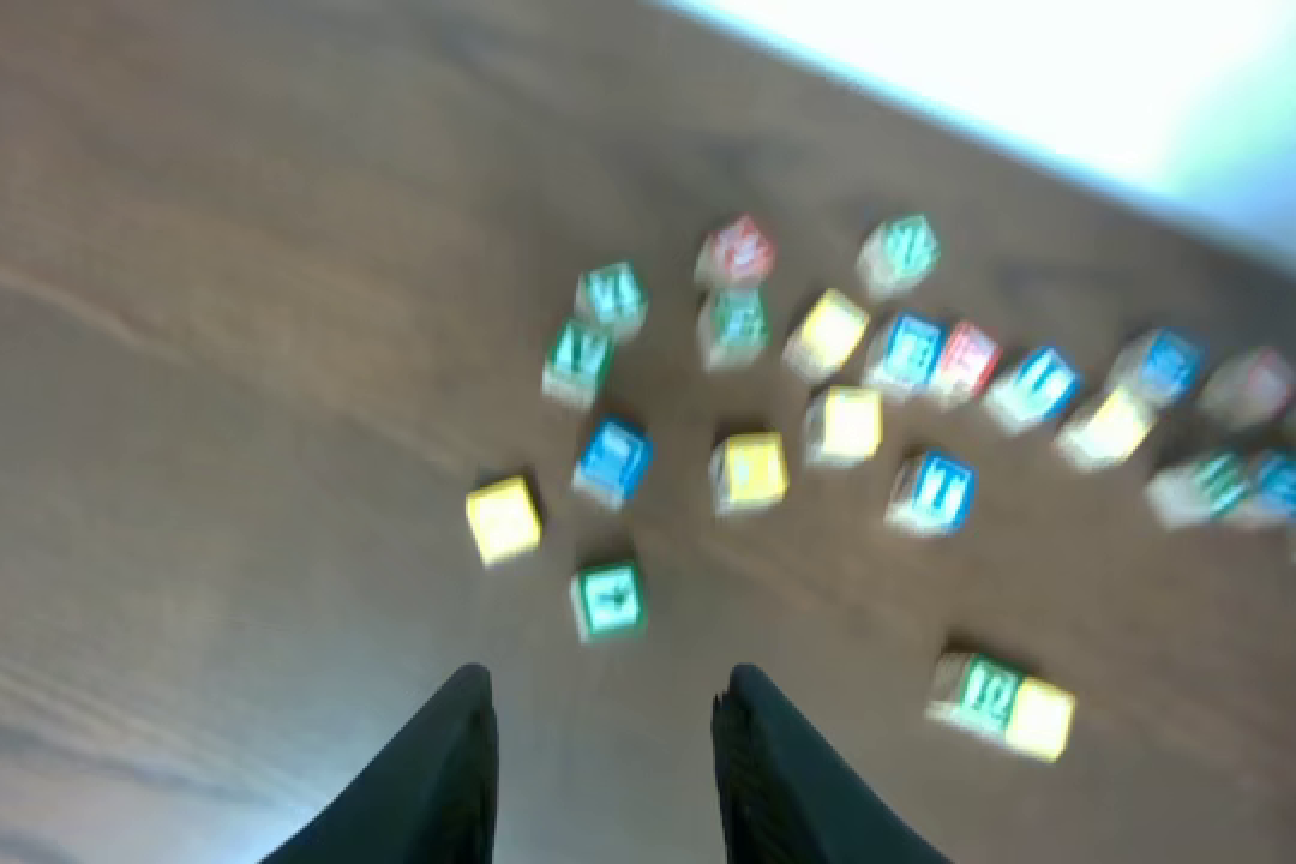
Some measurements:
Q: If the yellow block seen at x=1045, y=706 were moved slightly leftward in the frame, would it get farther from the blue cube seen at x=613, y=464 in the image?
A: no
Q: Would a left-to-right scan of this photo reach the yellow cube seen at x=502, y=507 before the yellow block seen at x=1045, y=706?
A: yes
